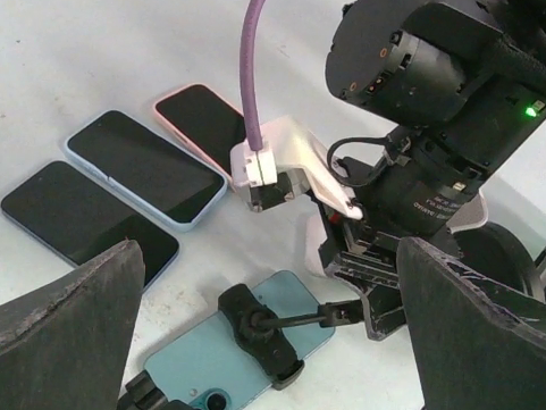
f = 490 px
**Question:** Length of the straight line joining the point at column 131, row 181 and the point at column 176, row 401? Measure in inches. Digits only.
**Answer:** 8.9

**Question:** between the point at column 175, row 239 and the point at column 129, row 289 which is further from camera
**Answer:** point at column 175, row 239

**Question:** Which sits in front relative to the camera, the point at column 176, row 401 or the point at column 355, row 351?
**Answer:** point at column 176, row 401

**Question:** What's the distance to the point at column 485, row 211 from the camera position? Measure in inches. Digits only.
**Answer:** 14.5

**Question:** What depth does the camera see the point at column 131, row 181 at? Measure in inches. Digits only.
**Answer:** 17.7

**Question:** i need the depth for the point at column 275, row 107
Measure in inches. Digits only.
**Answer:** 22.3

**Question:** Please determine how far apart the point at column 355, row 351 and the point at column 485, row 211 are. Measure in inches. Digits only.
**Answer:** 6.1

